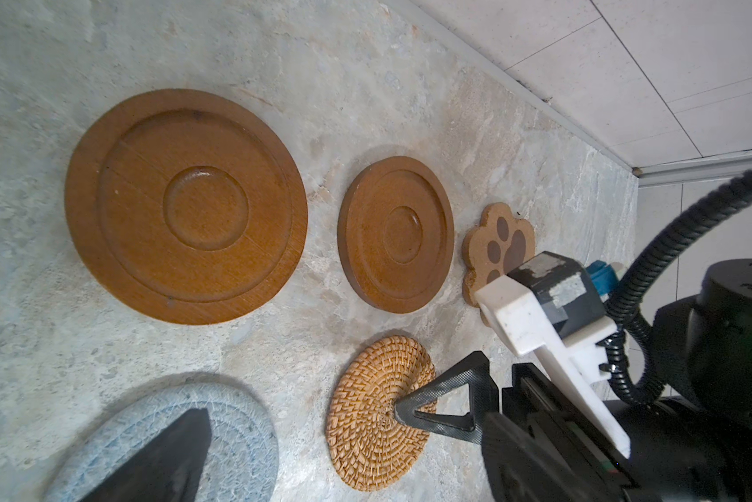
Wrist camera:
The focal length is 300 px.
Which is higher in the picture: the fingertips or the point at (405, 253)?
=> the point at (405, 253)
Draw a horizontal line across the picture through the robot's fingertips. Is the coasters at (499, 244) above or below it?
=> above
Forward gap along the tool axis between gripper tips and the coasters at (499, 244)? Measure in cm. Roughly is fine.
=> approximately 21 centimetres
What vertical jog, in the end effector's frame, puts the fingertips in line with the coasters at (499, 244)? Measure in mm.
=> down: 41 millimetres
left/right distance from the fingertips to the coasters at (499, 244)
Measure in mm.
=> right: 156 millimetres
